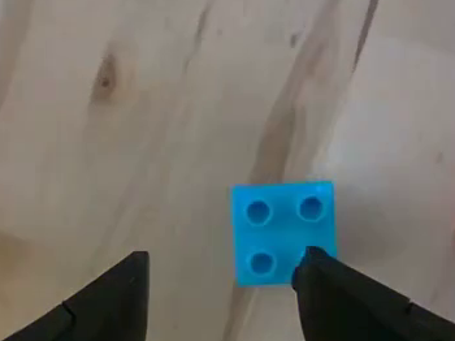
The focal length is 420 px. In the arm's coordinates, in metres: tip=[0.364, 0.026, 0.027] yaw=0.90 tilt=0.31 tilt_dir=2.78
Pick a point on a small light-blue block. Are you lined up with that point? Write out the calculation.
Small light-blue block: pixel (282, 212)
Going straight down, the gripper lands at: (224, 237)
Offset right in the image ≈ 0.019 m
Offset up in the image ≈ 0.011 m
Image right, in the arm's axes = (cos(yaw), sin(yaw)) = (cos(0.90), sin(0.90)) = (0.622, 0.783)
Image up, in the arm's axes = (-sin(yaw), cos(yaw)) = (-0.783, 0.622)
Move = offset right · image right + offset up · image up = 0.019 · (0.622, 0.783) + 0.011 · (-0.783, 0.622) = (0.003, 0.022) m
Target = tip + move = (0.364, 0.026) + (0.003, 0.022) = (0.367, 0.048) m
Distance to move = √(0.003² + 0.022²) = 0.022 m
Lined up (within 0.02 m)? 0.022 ≥ 0.02, so no
